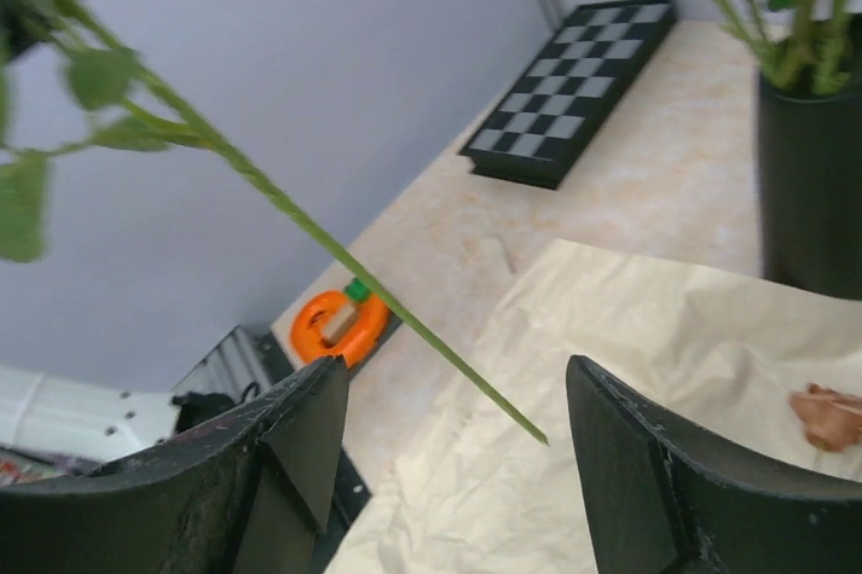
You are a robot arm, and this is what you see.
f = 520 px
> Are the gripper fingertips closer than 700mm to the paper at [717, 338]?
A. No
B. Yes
B. Yes
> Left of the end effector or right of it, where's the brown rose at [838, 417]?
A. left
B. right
B. right
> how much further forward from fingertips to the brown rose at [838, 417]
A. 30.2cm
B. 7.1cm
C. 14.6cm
B. 7.1cm
